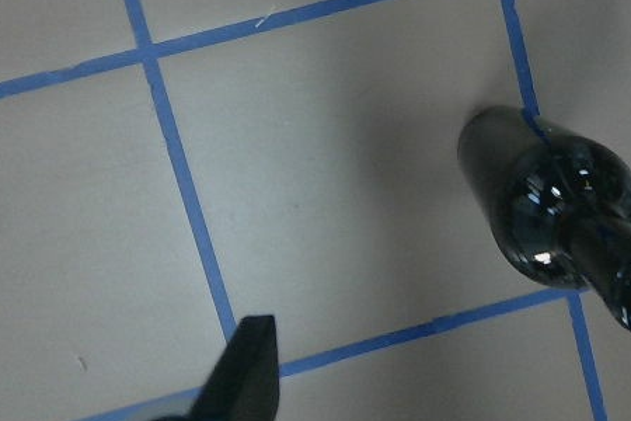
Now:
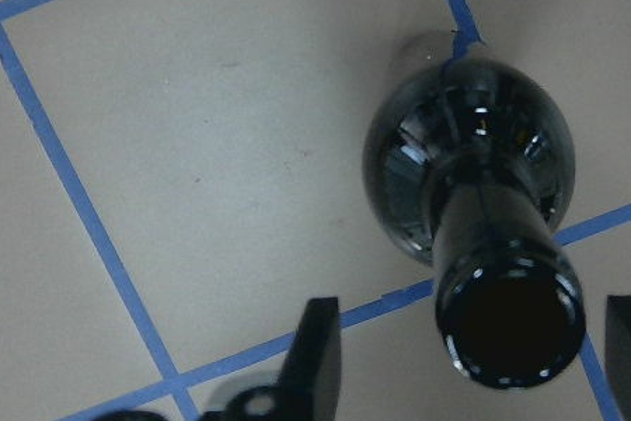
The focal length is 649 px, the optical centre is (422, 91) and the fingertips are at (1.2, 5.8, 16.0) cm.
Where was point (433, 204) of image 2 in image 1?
[561, 231]
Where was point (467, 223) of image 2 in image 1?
[608, 241]
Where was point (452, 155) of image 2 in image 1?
[572, 203]
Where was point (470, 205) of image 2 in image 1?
[604, 231]
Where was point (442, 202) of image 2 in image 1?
[569, 230]
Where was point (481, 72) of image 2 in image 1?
[578, 145]
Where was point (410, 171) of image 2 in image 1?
[531, 210]
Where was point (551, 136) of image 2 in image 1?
out of view
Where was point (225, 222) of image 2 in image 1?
[311, 245]
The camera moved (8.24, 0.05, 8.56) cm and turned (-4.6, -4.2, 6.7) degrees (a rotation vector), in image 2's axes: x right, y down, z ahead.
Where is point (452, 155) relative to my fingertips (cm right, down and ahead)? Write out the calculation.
Same point in image 1: (572, 203)
Lens distortion: small
Without the rotation = (572, 203) rotated by (4.6, 4.2, -6.7) degrees = (631, 131)
Shift in x = 631 - 452 = 179 px
Pixels from centre = 631 - 422 = 209 px
Depth = (focal length * move right - pixels from centre * move ahead) / shift = (649 * 8.24 - 209 * 8.56) / 179 = (5347.76 - 1789.04) / 179 = 3558.72 / 179 = 19.9 cm
Right of the camera = (x - centre x) * depth / focal length = (452 - 422) * 19.9 / 649 = 0.9 cm
Down from the camera = (y - centre y) * depth / focal length = (155 - 91) * 19.9 / 649 = 2.0 cm
Offset = (right, down, depth) - fingertips = (0.9, 2.0, 19.9) - (1.2, 5.8, 16.0) = (-0.3, -3.8, 3.9) cm
Between the fingers? no
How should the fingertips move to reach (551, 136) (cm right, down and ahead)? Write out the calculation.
Same point in image 1: out of view, so can't triangulate
Depth: about 21.1 cm
Right of the camera = (x - centre x) * depth / focal length = (551 - 422) * 21.1 / 649 = 4.2 cm
Down from the camera = (y - centre y) * depth / focal length = (136 - 91) * 21.1 / 649 = 1.5 cm
Offset = (right, down, depth) - fingertips = (4.2, 1.5, 21.1) - (1.2, 5.8, 16.0) = (3.0, -4.3, 5.1) cm
Between the fingers? no
